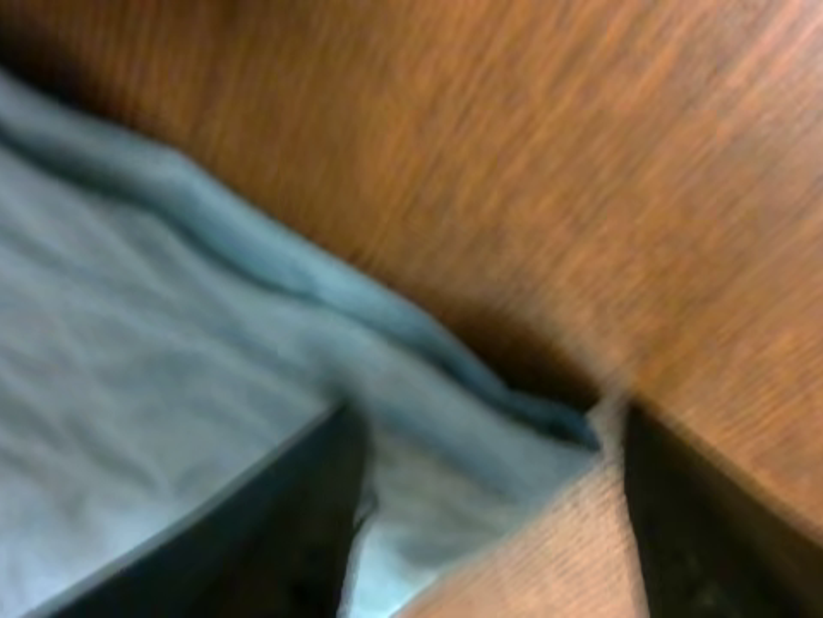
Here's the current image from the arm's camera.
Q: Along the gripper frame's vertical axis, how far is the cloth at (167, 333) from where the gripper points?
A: up 32 mm
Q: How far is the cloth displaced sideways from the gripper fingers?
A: left 50 mm
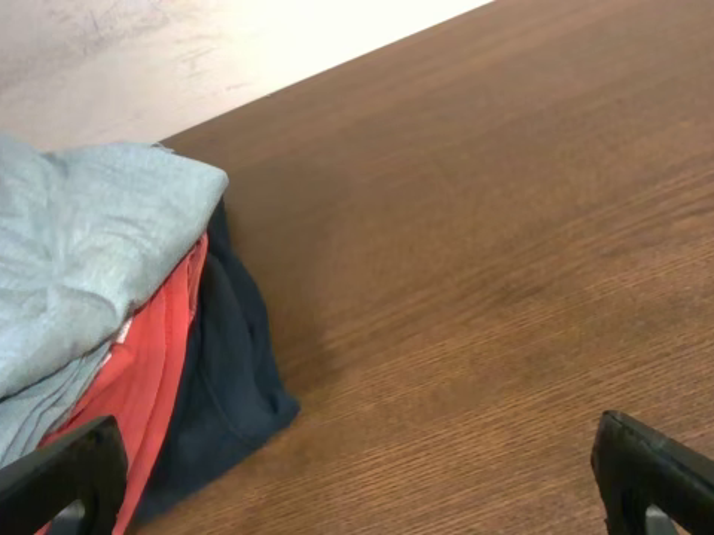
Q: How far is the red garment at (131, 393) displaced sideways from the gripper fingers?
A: left 103 mm
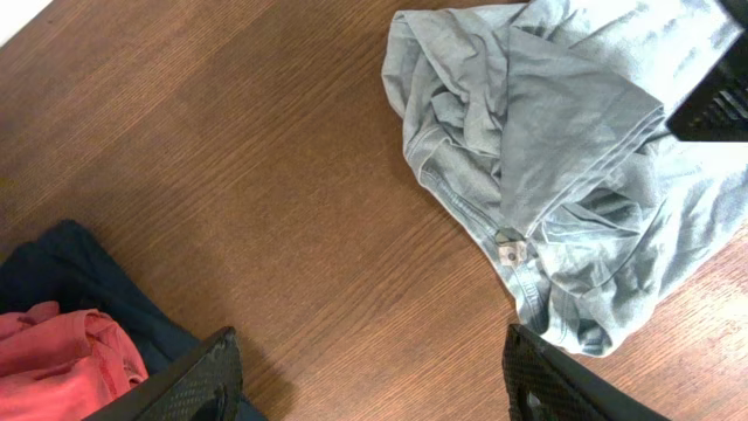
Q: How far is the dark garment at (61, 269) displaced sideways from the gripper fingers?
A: left 267 mm
